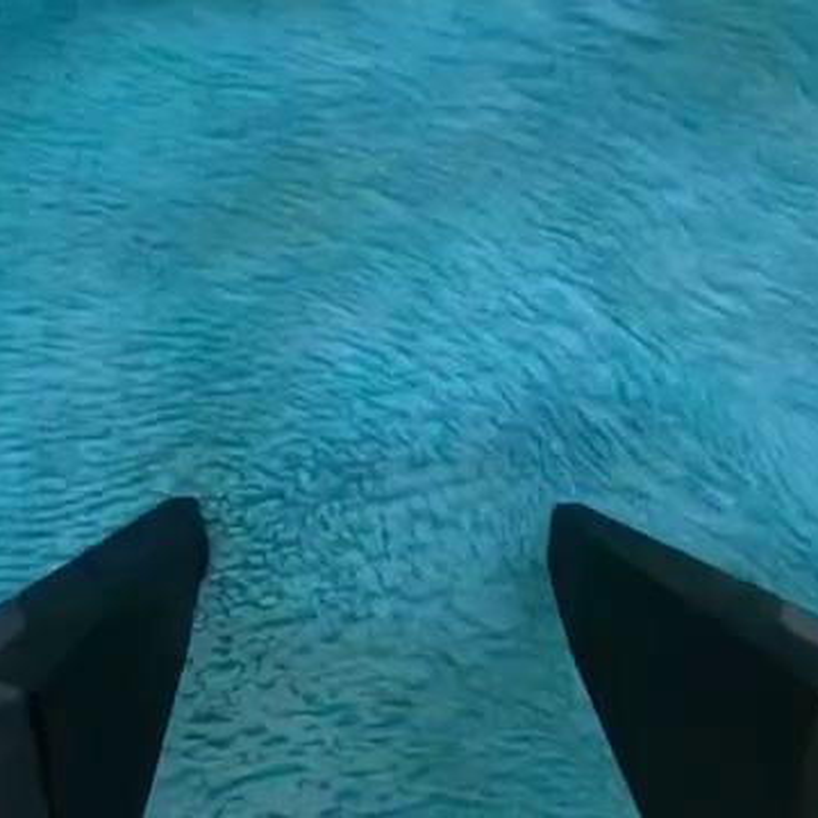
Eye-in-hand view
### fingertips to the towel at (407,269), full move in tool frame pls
Right: 0.2 centimetres; up: 3.6 centimetres; forward: 1.7 centimetres.

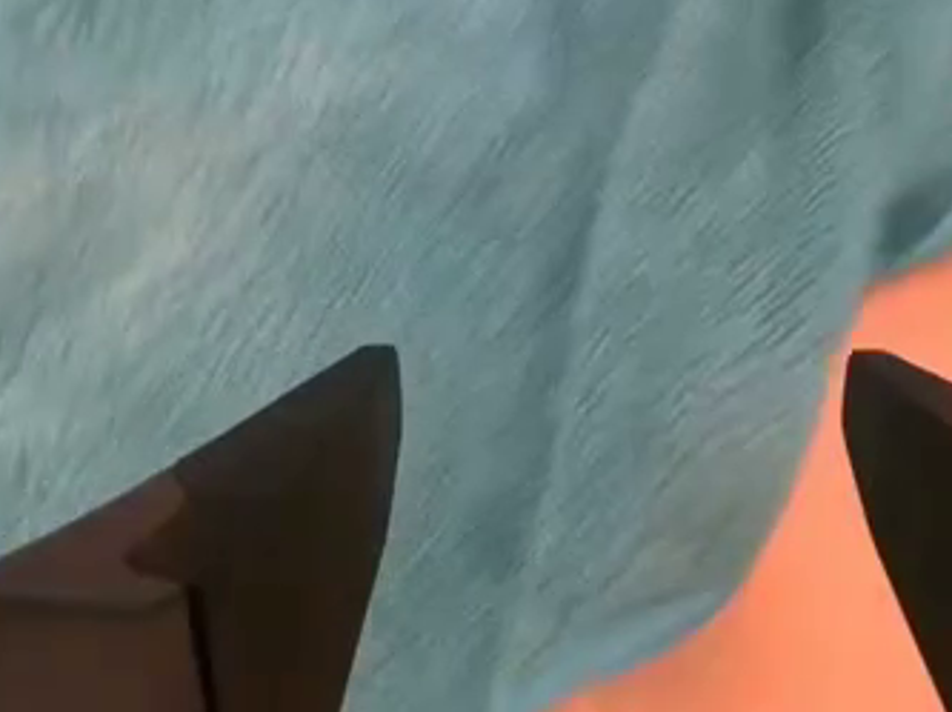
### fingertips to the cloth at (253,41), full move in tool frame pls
Left: 6.8 centimetres; up: 2.8 centimetres; forward: 8.0 centimetres.

